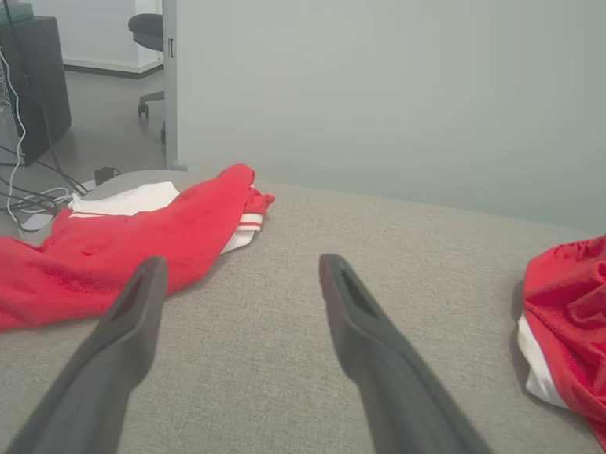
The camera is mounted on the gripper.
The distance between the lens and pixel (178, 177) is 0.588 m.
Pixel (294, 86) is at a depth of 0.801 m.
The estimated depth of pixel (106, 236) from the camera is 0.326 m.
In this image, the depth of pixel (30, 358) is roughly 0.255 m.
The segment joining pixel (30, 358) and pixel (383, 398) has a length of 0.291 m.
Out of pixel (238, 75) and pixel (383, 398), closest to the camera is pixel (383, 398).
